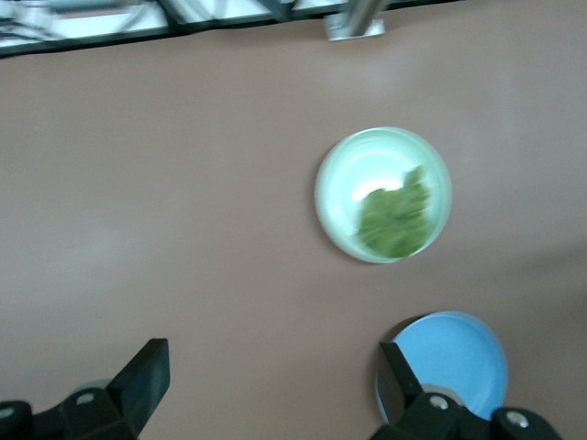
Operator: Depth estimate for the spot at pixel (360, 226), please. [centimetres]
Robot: ~52.9 centimetres.
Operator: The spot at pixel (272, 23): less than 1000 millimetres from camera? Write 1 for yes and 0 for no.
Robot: 1
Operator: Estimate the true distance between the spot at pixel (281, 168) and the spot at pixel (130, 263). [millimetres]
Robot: ~254 millimetres.
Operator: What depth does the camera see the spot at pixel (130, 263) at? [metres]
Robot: ~0.499 metres.
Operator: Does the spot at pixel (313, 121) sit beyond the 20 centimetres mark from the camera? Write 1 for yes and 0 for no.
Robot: 1
